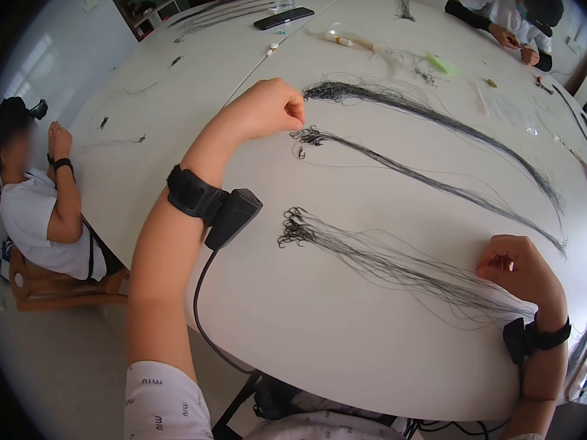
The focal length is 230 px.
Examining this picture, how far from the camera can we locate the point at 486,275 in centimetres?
18.0

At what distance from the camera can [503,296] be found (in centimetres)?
18.2

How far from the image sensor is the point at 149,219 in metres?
0.198

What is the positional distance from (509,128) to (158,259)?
0.568m

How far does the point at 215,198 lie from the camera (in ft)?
0.701

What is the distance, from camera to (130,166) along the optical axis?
1.146 feet

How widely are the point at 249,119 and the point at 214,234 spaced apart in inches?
4.73

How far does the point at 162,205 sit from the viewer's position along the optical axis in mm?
196

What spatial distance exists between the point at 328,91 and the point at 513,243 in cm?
33.6

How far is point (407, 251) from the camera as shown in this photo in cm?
23.0

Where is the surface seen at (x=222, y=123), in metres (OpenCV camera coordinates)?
(-0.068, -0.090, 0.190)

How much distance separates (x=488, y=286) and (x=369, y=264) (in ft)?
0.560

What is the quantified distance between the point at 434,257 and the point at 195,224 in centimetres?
26.8

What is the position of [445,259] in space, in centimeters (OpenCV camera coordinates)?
(17.8, 4.7, 21.8)

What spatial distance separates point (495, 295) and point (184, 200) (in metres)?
0.376

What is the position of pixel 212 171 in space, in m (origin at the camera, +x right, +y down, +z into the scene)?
(-0.077, -0.045, 0.199)

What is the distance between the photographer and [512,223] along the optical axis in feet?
0.675

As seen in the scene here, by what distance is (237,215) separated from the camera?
0.701 feet
